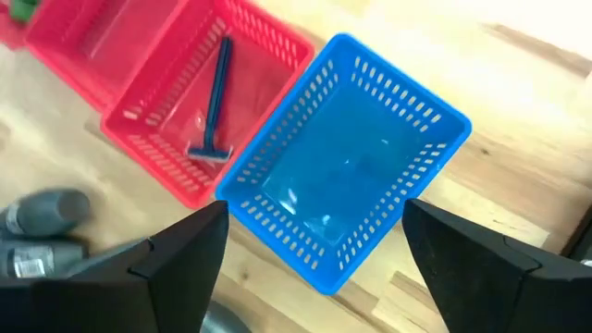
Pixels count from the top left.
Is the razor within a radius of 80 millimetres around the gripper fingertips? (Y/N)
N
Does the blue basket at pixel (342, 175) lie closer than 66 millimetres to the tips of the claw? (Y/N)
N
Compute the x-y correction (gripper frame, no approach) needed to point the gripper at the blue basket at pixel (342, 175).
right 30 millimetres; down 43 millimetres
